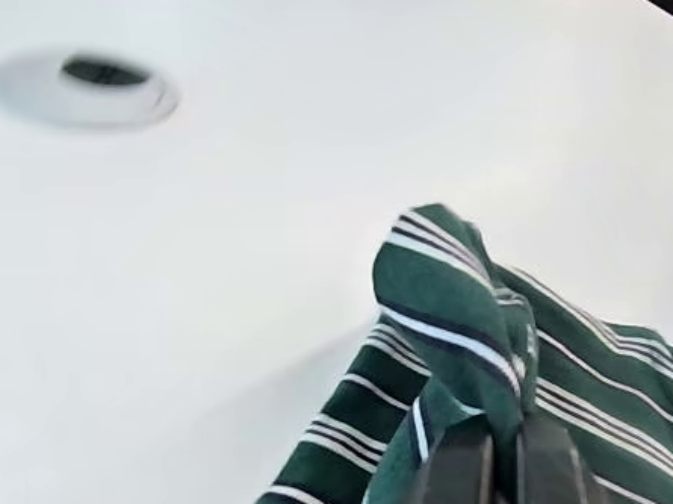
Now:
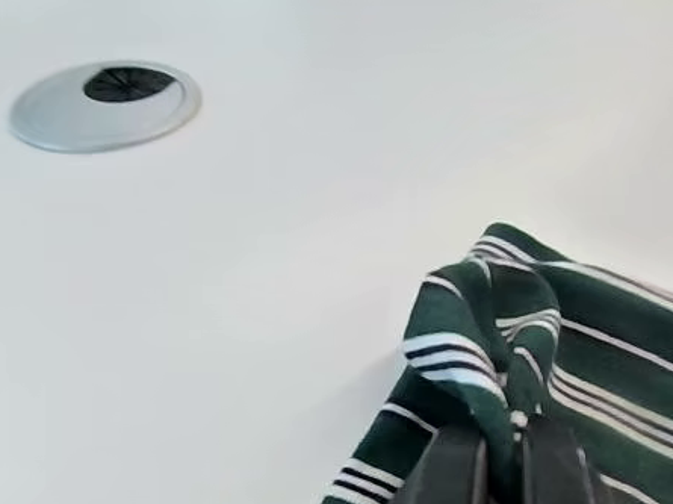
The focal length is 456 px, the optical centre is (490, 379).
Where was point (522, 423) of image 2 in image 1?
on the gripper
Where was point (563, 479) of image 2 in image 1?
on the gripper
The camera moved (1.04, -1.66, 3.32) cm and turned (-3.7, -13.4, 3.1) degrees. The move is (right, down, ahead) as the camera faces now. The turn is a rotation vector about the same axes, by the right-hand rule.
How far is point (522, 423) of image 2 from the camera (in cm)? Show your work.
Same point in image 1: it moves with the camera, so can't triangulate
Estimated depth ≈ 8.8 cm
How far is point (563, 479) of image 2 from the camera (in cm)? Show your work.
Same point in image 1: it moves with the camera, so can't triangulate
Estimated depth ≈ 6.7 cm
